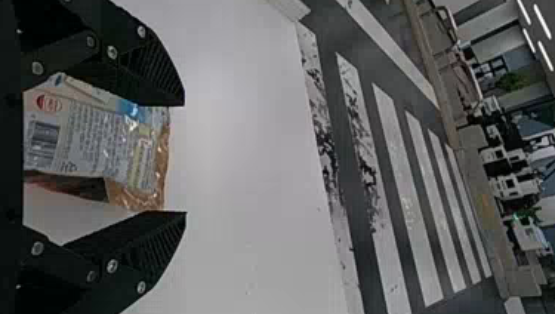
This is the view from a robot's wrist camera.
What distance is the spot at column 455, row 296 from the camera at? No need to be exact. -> 333 cm.
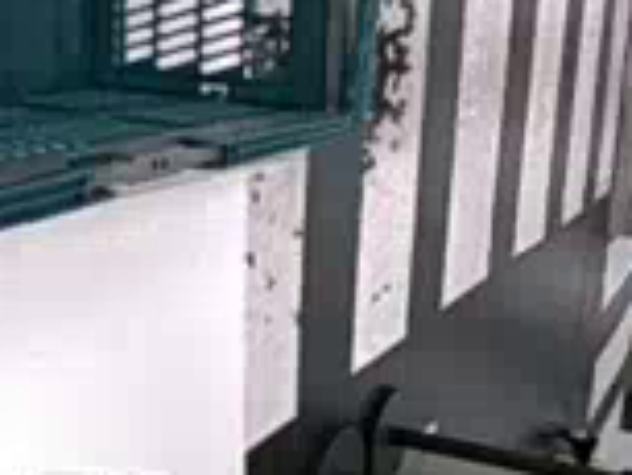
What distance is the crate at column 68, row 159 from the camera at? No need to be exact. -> 32 cm.
